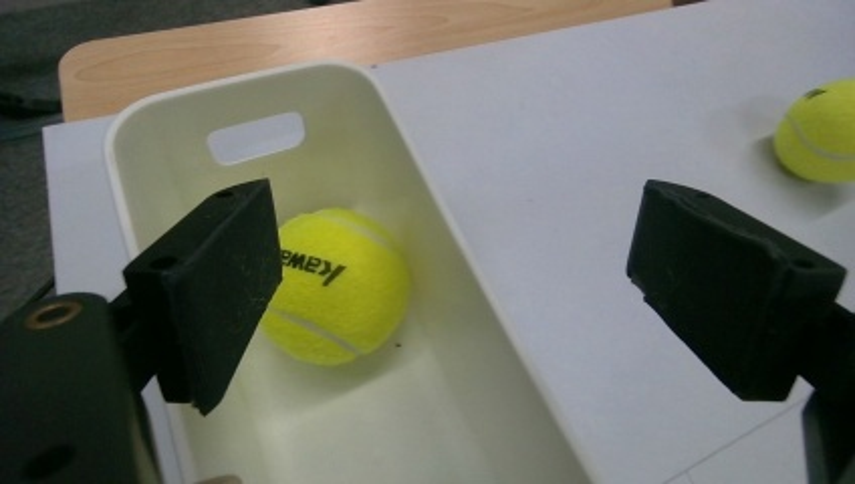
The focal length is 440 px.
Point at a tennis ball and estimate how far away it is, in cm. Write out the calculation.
Position in the image: (337, 307)
Edge pixels: (324, 363), (354, 213)
Size in the image = sqrt((354 - 324)**2 + (363 - 213)**2) = 153 px
Real size ~ 6.6 cm
Depth = focal length * real size / size in the image = 440 * 6.6 / 153 = 19.0 cm
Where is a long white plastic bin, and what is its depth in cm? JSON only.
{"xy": [432, 416], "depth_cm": 20.8}
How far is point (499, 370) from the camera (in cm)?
14.8
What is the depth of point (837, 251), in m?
0.286
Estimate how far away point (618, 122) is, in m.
0.317
